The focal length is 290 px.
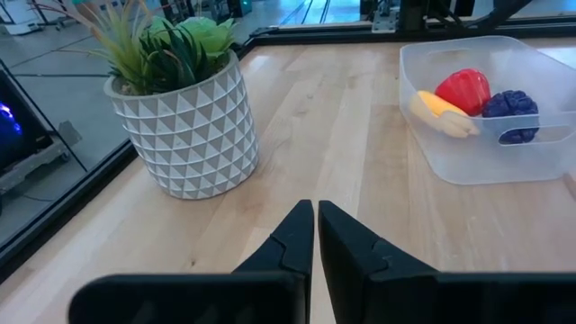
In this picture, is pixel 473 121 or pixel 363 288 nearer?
pixel 363 288

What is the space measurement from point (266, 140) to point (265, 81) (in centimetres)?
20.3

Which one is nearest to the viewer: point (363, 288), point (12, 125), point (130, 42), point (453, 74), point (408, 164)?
point (363, 288)

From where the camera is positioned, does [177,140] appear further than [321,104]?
No

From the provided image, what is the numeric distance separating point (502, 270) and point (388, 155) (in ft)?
0.53

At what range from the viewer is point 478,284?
35 mm

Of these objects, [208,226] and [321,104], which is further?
[321,104]

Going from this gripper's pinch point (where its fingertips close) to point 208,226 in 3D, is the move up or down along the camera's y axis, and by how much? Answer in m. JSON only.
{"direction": "down", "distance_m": 0.043}

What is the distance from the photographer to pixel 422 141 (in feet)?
1.10

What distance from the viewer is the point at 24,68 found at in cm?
363.2

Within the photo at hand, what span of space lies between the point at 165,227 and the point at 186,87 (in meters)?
0.15

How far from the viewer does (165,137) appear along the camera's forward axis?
27.2 cm

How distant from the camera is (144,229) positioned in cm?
30.2

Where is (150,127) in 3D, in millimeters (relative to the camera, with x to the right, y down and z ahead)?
(-128, -35, 265)

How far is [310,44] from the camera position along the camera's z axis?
2.288 ft

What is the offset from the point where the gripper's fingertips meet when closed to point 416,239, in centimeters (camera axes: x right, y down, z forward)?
(10.1, 4.7, 14.6)

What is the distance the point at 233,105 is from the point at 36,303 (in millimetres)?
246

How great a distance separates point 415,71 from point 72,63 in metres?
4.46

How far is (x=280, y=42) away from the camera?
2.379 ft

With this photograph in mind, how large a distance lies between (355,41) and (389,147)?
1.334 ft

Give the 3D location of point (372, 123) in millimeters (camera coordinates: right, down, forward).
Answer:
(114, -57, 404)

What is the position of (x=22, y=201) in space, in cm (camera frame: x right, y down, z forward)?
(-151.6, 20.4, 163.4)

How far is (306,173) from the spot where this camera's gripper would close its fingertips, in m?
0.23

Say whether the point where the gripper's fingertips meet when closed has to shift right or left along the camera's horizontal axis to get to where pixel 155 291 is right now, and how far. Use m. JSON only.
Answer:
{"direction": "left", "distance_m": 0.026}

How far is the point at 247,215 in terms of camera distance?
30.1 cm

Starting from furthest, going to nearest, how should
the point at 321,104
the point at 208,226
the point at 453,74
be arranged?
the point at 321,104 → the point at 453,74 → the point at 208,226

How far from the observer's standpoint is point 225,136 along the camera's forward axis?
0.970 feet
